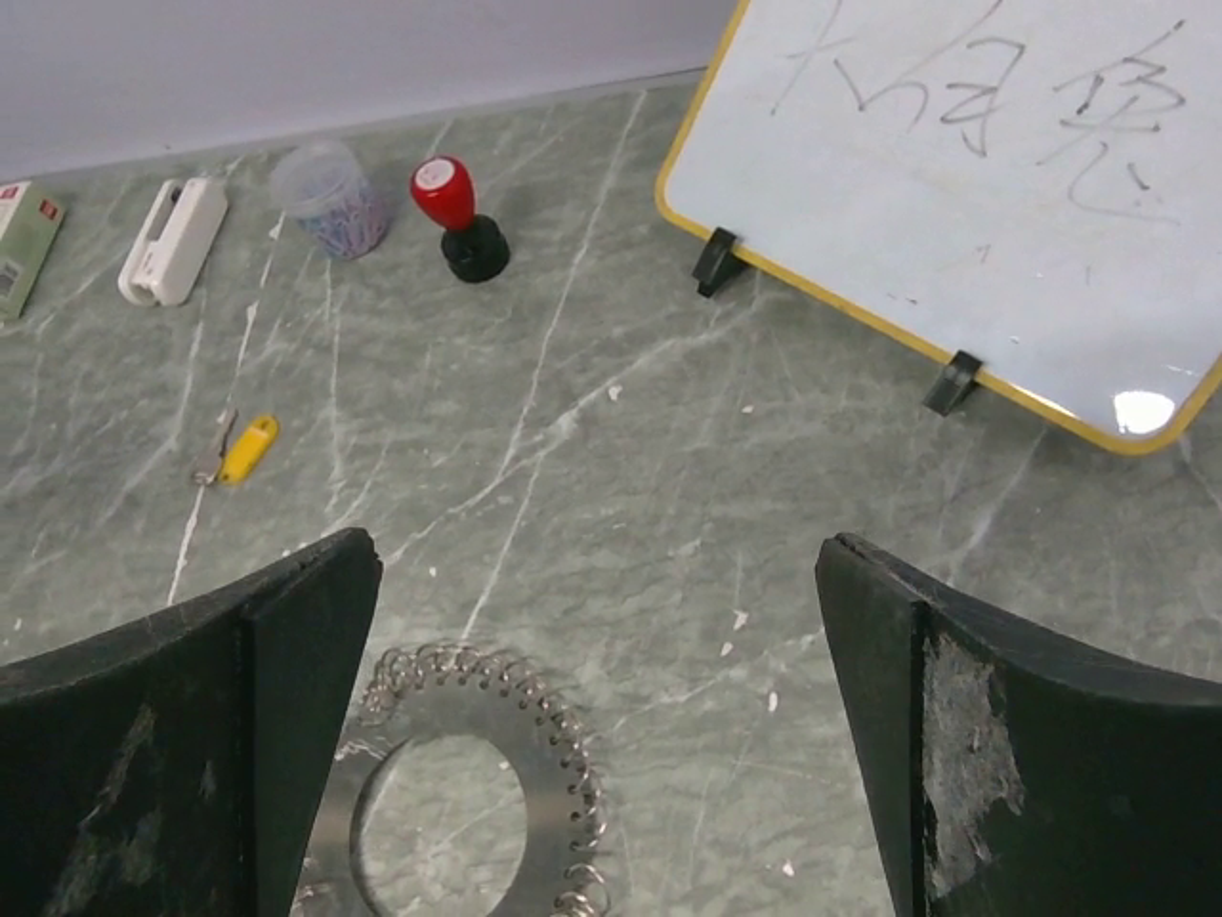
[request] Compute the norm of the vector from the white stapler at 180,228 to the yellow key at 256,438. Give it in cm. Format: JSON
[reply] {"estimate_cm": 18.7}
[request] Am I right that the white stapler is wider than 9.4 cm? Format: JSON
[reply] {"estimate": false}
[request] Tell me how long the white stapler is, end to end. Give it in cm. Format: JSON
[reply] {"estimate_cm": 10.3}
